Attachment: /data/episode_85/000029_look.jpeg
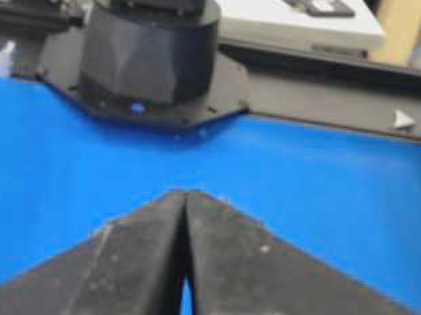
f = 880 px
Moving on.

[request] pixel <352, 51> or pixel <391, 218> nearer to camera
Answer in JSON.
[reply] {"answer": "pixel <391, 218>"}
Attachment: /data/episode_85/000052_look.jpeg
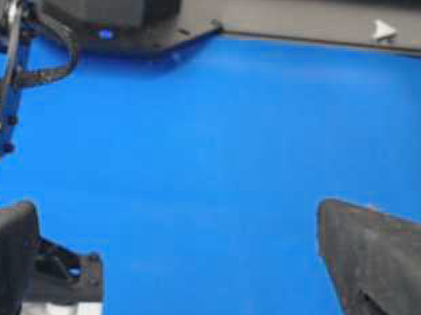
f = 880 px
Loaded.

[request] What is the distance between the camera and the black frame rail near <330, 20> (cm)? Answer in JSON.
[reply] {"answer_cm": 85}
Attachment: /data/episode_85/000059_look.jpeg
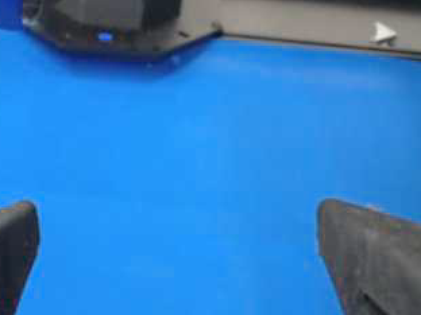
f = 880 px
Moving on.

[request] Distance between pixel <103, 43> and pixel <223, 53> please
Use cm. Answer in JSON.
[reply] {"answer_cm": 11}
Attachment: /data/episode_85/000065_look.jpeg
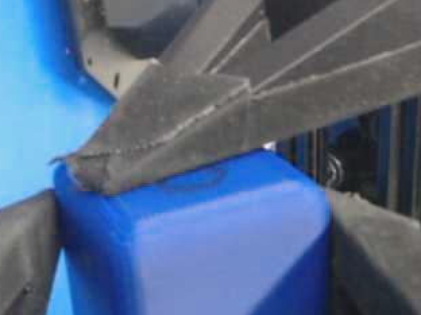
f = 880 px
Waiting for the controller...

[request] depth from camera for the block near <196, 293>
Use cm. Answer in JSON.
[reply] {"answer_cm": 13}
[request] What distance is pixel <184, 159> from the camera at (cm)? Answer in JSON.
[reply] {"answer_cm": 14}
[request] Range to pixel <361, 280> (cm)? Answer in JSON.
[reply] {"answer_cm": 12}
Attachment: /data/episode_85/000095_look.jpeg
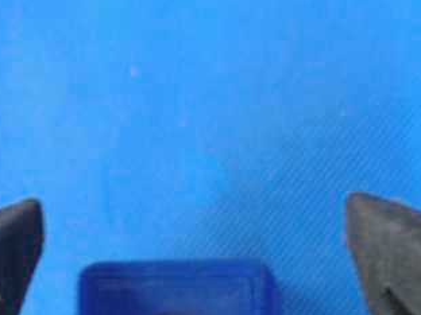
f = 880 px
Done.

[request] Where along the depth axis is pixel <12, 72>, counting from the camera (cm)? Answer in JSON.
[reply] {"answer_cm": 22}
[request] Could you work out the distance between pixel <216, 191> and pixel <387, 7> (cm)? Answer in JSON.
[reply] {"answer_cm": 6}
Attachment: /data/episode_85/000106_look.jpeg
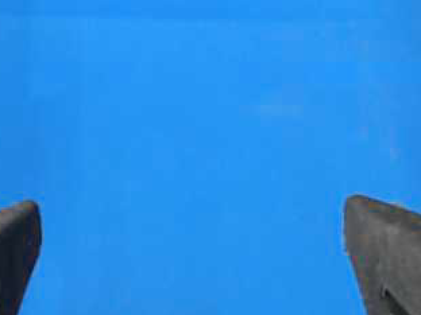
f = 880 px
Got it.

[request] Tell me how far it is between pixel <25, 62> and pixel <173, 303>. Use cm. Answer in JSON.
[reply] {"answer_cm": 18}
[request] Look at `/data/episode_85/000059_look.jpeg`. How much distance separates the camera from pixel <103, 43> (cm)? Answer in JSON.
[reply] {"answer_cm": 72}
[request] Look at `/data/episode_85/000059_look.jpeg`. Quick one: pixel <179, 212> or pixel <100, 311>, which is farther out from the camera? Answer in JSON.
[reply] {"answer": "pixel <179, 212>"}
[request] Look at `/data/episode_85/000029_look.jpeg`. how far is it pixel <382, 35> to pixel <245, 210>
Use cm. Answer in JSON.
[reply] {"answer_cm": 60}
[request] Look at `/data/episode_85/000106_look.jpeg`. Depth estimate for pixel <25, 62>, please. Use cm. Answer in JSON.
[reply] {"answer_cm": 51}
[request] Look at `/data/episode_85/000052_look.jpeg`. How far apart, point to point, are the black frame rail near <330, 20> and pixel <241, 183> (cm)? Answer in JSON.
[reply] {"answer_cm": 29}
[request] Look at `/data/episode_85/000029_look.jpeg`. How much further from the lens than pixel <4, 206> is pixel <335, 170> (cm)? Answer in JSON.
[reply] {"answer_cm": 14}
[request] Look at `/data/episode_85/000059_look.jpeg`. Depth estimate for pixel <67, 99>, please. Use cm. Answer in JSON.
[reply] {"answer_cm": 68}
